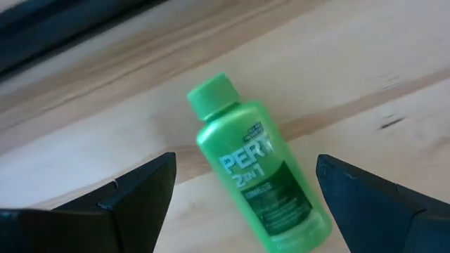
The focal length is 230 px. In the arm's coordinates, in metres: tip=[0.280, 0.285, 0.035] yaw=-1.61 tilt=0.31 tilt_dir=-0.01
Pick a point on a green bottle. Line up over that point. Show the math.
Green bottle: at (241, 143)
Spot straight below the gripper: (247, 168)
Offset right in the picture ≈ -0.004 m
Offset up in the picture ≈ 0.013 m
Picture right, in the arm's axes = (cos(yaw), sin(yaw)) = (cos(-1.61), sin(-1.61)) = (-0.039, -0.999)
Picture up, in the arm's axes = (-sin(yaw), cos(yaw)) = (0.999, -0.039)
Move = offset right * picture right + offset up * picture up = -0.004 * (-0.039, -0.999) + 0.013 * (0.999, -0.039) = (0.013, 0.003) m
New position = tip + move = (0.280, 0.285) + (0.013, 0.003) = (0.293, 0.288) m
Length of the move = sqrt(0.013^2 + 0.003^2) = 0.013 m
Lined up before the move (within 0.02 m)? 0.013 < 0.02, so yes
